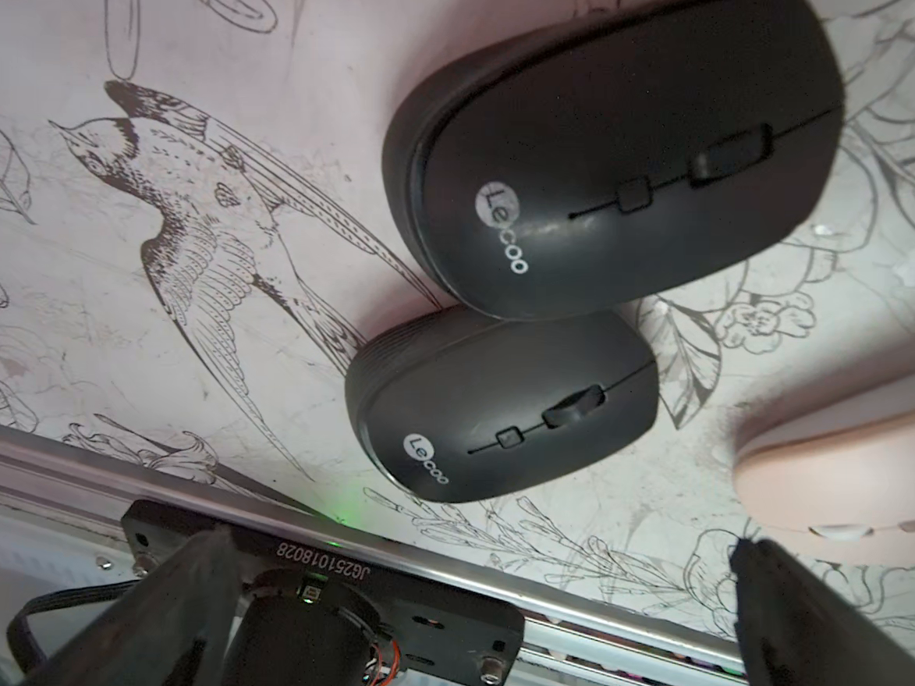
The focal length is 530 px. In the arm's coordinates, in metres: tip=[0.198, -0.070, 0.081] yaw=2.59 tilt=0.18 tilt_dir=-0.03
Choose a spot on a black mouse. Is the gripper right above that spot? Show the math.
Black mouse: pixel (487, 404)
Spot straight below the gripper: (519, 358)
Gap right in the picture ≈ -0.007 m
Gap up in the picture ≈ -0.013 m
Picture right, in the arm's axes = (cos(yaw), sin(yaw)) = (cos(2.59), sin(2.59)) = (-0.852, 0.524)
Picture up, in the arm's axes = (-sin(yaw), cos(yaw)) = (-0.524, -0.852)
Move = gap right × picture right + gap up × picture up = -0.007 × (-0.852, 0.524) + (-0.013) × (-0.524, -0.852) = (0.013, 0.007) m
New position = tip + move = (0.198, -0.070) + (0.013, 0.007) = (0.211, -0.063) m
Length of the move = √(0.013² + 0.007²) = 0.015 m
Lined up (within 0.02 m)? 0.015 < 0.02, so yes
